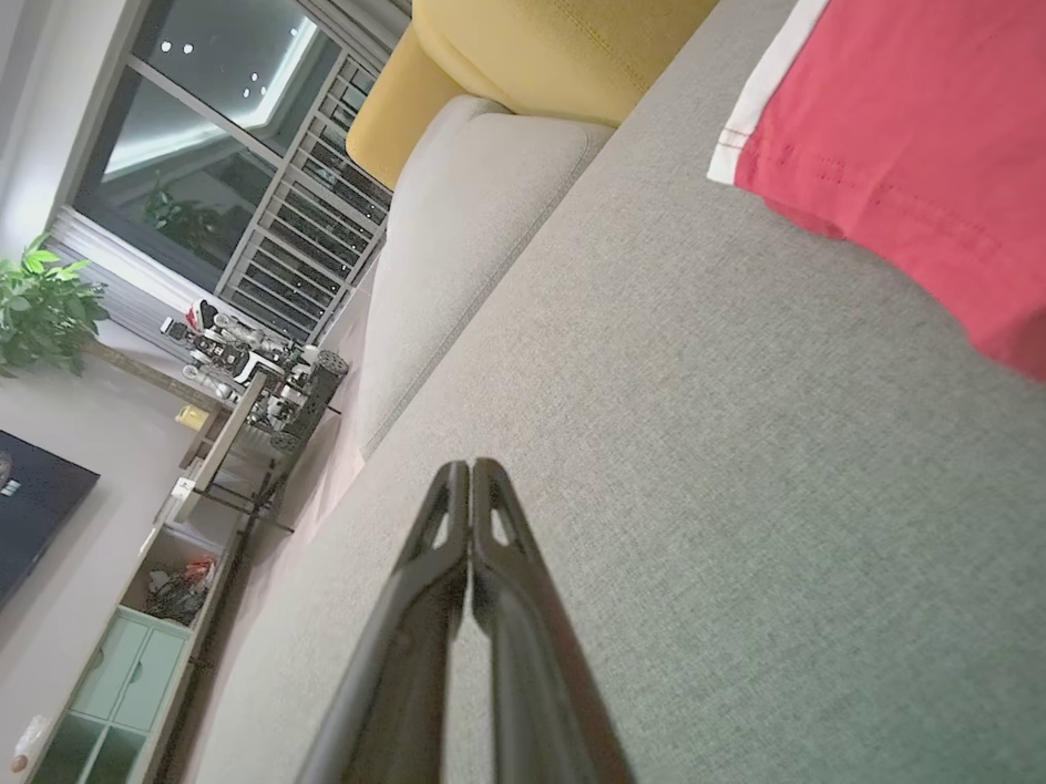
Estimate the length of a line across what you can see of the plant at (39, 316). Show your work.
True size ≈ 70.0 cm
Edge pixels: (12, 259), (65, 369)
Size in the image = √((65 - 12)² + (369 - 259)²) = 122 px
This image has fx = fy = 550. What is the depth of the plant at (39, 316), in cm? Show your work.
Depth = focal length · true size / size in the image = 550 · 70.0 / 122 = 315.6 cm
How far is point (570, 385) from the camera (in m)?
0.285
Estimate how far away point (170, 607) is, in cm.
259.4
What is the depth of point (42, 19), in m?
2.937
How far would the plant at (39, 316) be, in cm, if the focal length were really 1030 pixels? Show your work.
Depth = focal length · true size / size in the image = 1030 · 70.0 / 122 = 591.0 cm
